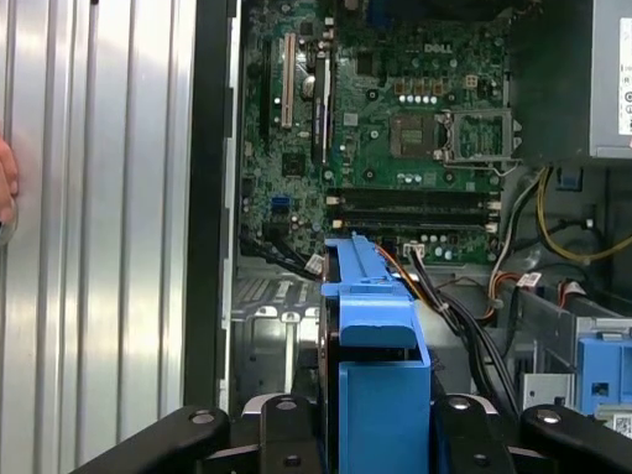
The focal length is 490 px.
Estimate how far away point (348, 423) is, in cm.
11.4
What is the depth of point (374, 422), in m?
0.11
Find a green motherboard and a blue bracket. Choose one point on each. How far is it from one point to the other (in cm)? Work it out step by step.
Green motherboard: pixel (375, 133), depth ≈ 45.8 cm
Blue bracket: pixel (382, 394), depth ≈ 11.5 cm
Difference across the image ≈ 10.1 cm
Depth difference = 45.8 - 11.5 = 34.3 cm
Total distance = √(difference across the image² + depth difference²) = √(10.1² + 34.3²) = 35.8 cm
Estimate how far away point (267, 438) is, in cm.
9.7
